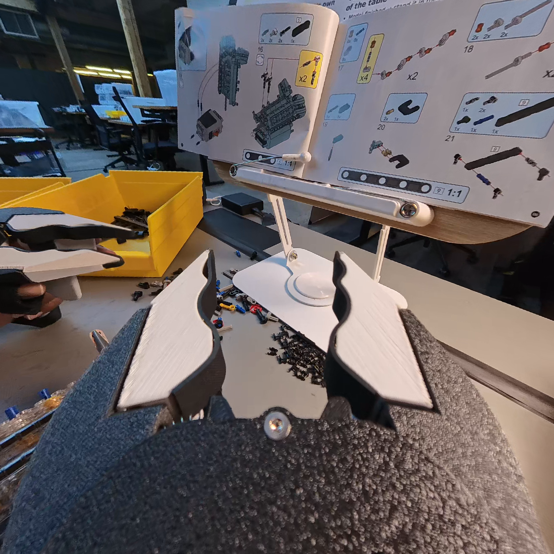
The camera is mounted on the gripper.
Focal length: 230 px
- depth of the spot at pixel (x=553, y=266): 1226 millimeters.
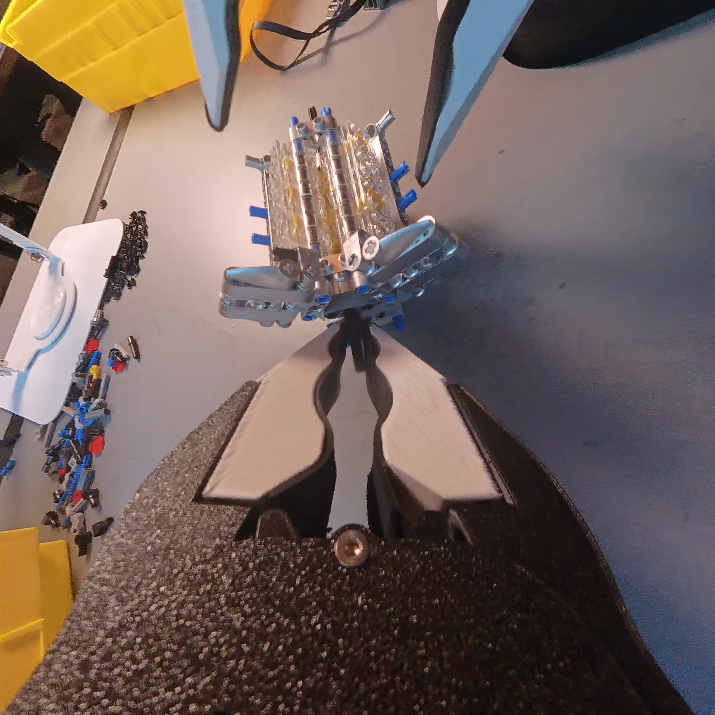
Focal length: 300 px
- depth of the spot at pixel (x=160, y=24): 280 millimeters.
